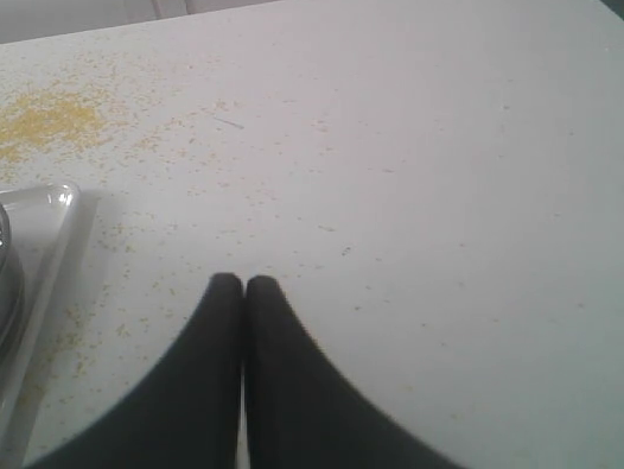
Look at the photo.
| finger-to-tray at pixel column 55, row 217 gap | 13 inches |
